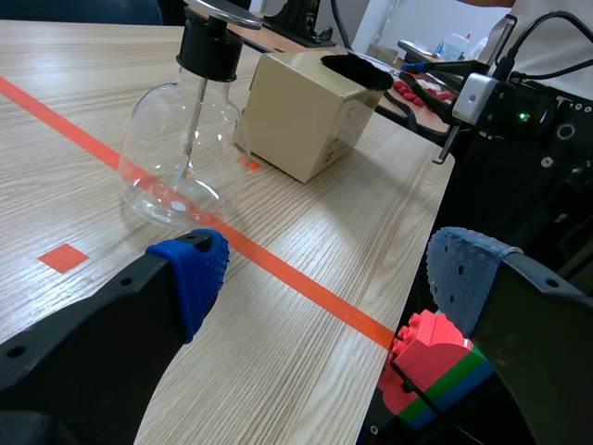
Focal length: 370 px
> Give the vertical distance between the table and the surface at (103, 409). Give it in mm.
Its height is 110 millimetres.
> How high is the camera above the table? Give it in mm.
The camera is at 197 millimetres.
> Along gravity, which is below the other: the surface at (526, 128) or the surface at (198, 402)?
It's the surface at (198, 402).
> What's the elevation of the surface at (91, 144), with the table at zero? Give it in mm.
Its height is 0 millimetres.
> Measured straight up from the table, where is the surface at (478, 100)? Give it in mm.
Its height is 146 millimetres.
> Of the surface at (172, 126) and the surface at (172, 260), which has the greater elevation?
It's the surface at (172, 260).
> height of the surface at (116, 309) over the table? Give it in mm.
Its height is 126 millimetres.
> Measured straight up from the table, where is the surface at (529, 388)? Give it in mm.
Its height is 137 millimetres.
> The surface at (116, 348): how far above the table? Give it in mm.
Its height is 118 millimetres.
